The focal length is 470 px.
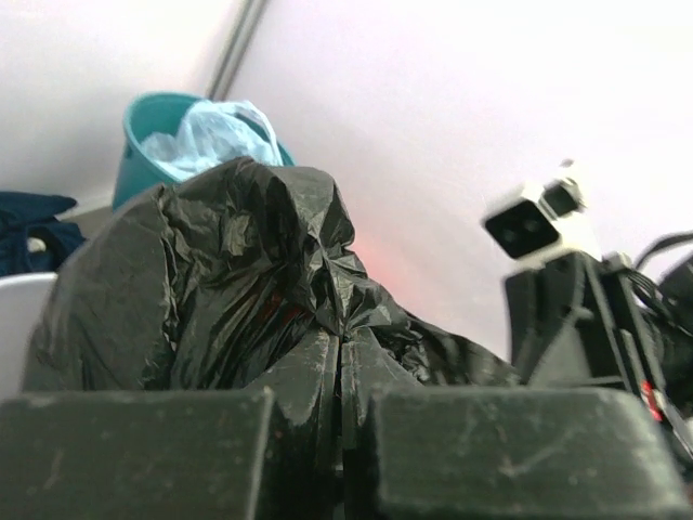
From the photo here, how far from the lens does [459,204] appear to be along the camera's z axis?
78.5 cm

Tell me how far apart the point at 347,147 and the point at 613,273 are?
622 millimetres

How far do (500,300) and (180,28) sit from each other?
0.687 m

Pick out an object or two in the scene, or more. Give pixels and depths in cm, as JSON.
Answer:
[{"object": "bag", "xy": [234, 282], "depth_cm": 14.3}]

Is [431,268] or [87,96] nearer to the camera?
[87,96]

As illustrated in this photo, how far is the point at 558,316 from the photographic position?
0.869 feet

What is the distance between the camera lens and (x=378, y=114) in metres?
0.794

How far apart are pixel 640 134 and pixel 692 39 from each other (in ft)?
0.399

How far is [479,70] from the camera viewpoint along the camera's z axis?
700mm

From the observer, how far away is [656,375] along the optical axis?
256mm

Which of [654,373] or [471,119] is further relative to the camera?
[471,119]

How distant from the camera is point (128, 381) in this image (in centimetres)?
13.2

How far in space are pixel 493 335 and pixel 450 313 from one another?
83 mm

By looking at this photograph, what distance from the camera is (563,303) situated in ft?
0.878

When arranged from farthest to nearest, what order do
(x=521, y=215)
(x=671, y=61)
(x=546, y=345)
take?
(x=671, y=61)
(x=521, y=215)
(x=546, y=345)

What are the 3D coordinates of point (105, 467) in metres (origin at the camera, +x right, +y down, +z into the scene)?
(-0.016, 0.014, 0.031)

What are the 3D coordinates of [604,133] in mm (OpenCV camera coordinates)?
(364, -178, 655)

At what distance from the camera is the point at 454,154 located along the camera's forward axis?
2.493ft
